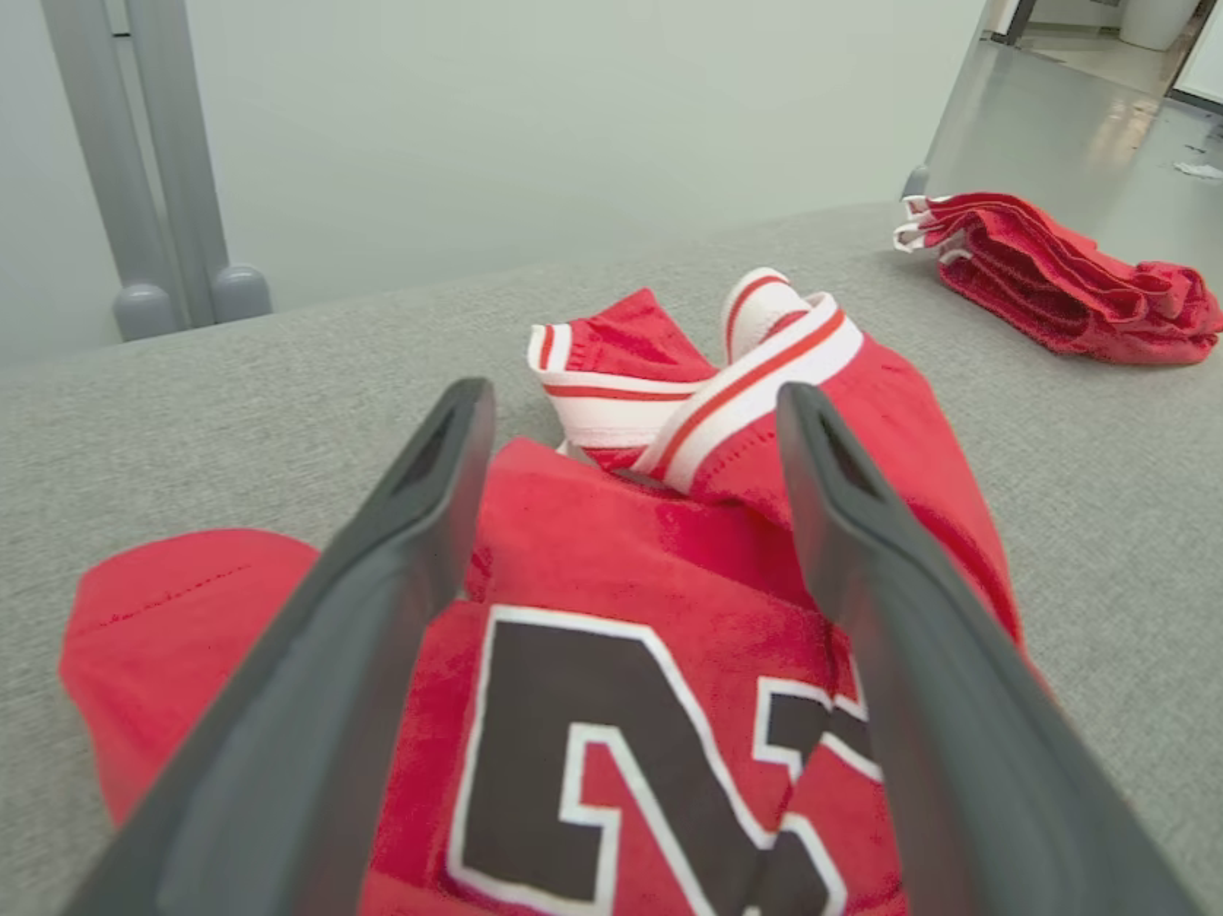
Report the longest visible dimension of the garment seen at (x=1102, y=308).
0.189 meters

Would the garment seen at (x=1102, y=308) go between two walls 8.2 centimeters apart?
yes

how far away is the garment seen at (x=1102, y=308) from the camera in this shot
0.352 meters

